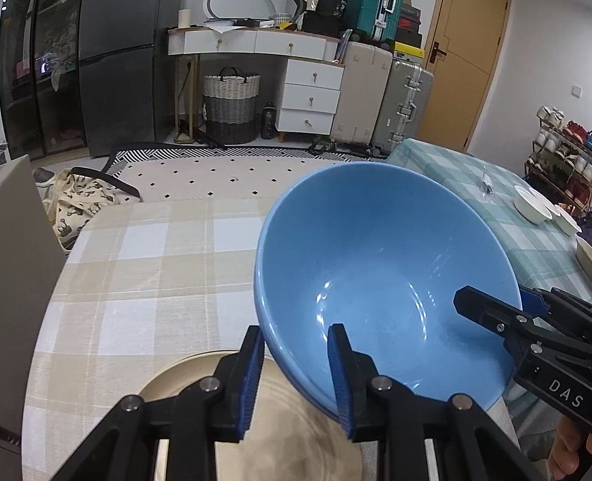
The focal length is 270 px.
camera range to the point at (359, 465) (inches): 6.0
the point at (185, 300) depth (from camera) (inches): 11.8
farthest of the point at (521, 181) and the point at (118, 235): point at (521, 181)
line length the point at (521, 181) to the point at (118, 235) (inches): 50.5
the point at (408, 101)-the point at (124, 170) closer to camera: point at (124, 170)
